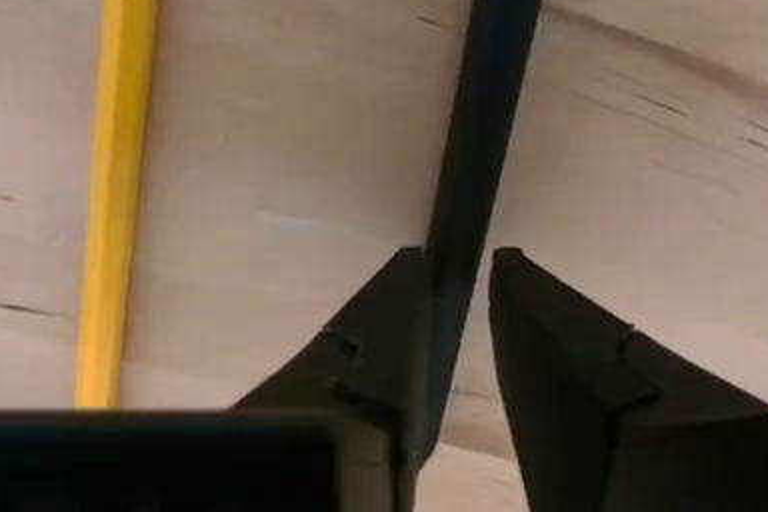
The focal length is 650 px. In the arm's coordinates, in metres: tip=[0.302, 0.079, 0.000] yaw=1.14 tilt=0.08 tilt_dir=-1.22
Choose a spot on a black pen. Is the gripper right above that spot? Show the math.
Black pen: pixel (499, 19)
Going straight down, the gripper lands at: (464, 258)
Gap right in the image ≈ 0.003 m
Gap up in the image ≈ 0.041 m
Image right, in the arm's axes = (cos(yaw), sin(yaw)) = (cos(1.14), sin(1.14)) = (0.418, 0.909)
Image up, in the arm's axes = (-sin(yaw), cos(yaw)) = (-0.909, 0.418)
Move = gap right × image right + gap up × image up = 0.003 × (0.418, 0.909) + 0.041 × (-0.909, 0.418) = (-0.036, 0.020) m
Goal = tip + move = (0.302, 0.079) + (-0.036, 0.020) = (0.266, 0.099) m
Distance to move = √((-0.036)² + 0.020²) = 0.041 m
Lined up (within 0.02 m)? 0.041 ≥ 0.02, so no
